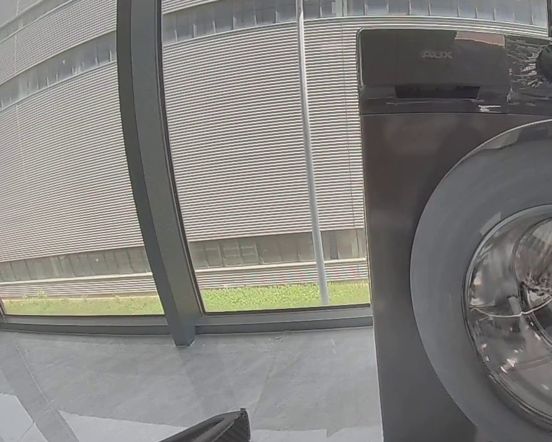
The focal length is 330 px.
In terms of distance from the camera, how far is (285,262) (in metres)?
1.256

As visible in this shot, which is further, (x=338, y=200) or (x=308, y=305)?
(x=308, y=305)

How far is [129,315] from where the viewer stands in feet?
4.933

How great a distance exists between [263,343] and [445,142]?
3.300ft

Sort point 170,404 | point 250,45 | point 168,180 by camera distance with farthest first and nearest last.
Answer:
1. point 168,180
2. point 250,45
3. point 170,404

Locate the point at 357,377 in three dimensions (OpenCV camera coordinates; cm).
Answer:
(22.2, 47.1, 89.0)

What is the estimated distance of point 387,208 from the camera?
45.1 cm

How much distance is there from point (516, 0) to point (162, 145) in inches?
53.45

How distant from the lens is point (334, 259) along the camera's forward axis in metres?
1.197

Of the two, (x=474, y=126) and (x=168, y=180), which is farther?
(x=168, y=180)

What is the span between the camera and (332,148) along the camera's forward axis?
3.615 feet

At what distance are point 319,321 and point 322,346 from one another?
0.122 meters

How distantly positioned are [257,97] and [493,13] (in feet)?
2.836

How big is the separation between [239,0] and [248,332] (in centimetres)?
121.4

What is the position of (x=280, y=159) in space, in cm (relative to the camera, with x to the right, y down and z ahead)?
(1.1, -21.4, 116.2)

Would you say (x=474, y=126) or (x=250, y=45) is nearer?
(x=474, y=126)

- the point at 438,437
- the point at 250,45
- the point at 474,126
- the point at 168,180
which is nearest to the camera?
the point at 474,126

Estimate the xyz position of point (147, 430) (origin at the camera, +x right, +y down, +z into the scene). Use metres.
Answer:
(-0.409, 0.574, 0.848)

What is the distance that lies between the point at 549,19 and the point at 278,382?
156.3 cm

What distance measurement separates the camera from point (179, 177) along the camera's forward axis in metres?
1.274

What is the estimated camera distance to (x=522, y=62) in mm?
345

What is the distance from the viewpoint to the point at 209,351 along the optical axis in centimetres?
120.2

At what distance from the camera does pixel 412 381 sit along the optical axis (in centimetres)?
51.2
